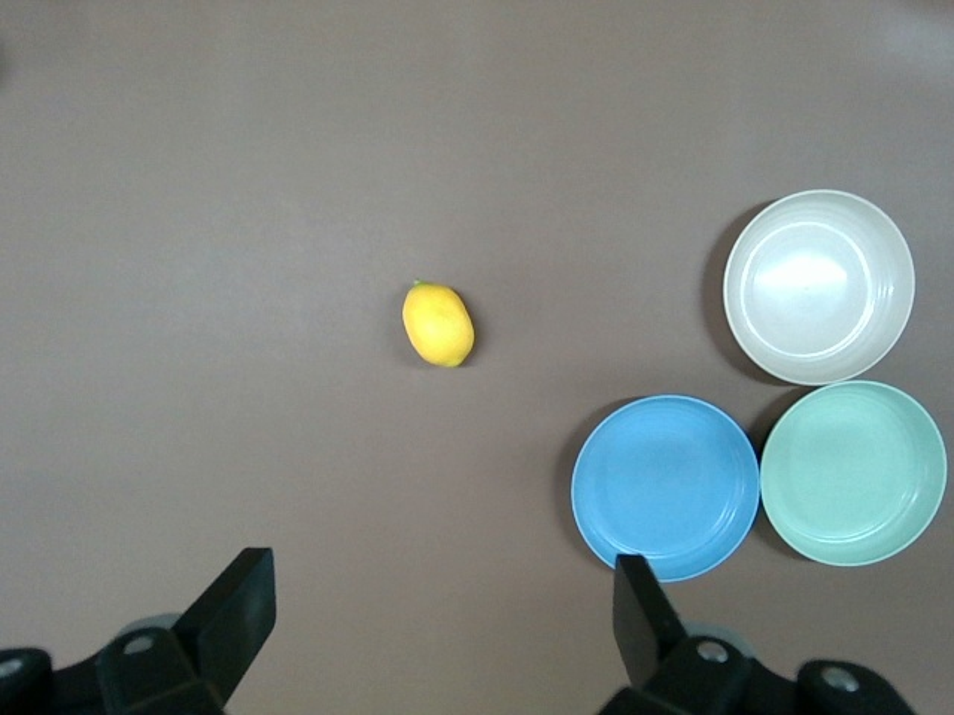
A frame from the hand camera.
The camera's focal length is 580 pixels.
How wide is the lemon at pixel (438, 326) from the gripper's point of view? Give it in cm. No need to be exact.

roughly 6 centimeters

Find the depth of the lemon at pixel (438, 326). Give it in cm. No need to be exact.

roughly 55 centimeters

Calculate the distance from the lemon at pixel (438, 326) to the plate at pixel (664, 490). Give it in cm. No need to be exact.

roughly 30 centimeters

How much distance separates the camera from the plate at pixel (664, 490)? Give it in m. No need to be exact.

roughly 0.61 meters

